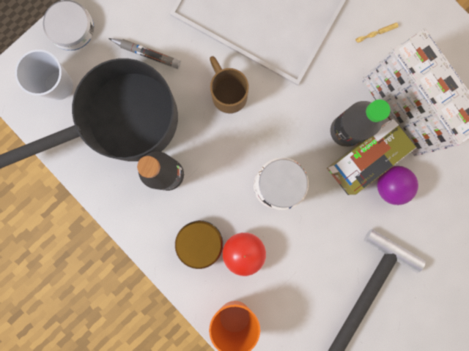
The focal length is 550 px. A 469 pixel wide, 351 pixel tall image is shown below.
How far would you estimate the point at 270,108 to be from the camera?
101.1cm

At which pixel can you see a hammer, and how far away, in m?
(375, 284), 0.971 m

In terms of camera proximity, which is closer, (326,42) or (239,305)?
(239,305)

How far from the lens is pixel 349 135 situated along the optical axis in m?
0.893

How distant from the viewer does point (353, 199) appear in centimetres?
100.4

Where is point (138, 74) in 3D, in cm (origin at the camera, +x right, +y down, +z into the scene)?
(-17.5, -18.6, 101.0)

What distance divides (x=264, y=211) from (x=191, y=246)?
148 millimetres

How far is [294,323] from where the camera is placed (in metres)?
0.993

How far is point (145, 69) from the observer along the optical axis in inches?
37.53

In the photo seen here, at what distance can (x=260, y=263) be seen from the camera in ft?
3.088

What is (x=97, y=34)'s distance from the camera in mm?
1018

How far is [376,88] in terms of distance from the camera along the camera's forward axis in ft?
3.179

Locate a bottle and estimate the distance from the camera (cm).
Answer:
[359,122], 83.7 cm

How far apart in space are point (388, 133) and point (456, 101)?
147 millimetres

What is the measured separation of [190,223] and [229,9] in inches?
15.71

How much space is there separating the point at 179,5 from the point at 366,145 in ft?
1.395

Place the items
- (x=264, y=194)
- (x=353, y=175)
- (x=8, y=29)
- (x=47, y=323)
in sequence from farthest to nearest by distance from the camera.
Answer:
(x=47, y=323), (x=8, y=29), (x=353, y=175), (x=264, y=194)

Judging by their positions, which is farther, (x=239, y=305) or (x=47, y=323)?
(x=47, y=323)

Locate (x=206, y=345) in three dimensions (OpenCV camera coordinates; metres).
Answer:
(-0.093, 0.561, 1.816)
